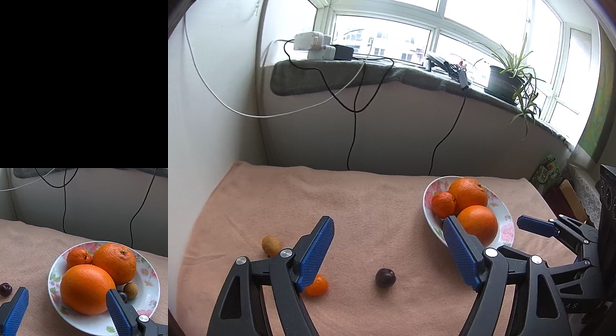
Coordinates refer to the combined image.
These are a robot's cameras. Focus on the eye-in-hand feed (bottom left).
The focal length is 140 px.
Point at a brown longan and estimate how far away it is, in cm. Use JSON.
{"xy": [130, 290], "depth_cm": 19.1}
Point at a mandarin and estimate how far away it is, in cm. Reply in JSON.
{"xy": [78, 257], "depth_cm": 21.5}
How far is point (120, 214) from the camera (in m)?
0.387
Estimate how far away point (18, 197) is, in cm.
52.8
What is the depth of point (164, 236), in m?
0.360
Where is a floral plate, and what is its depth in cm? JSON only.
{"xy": [151, 292], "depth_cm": 18.2}
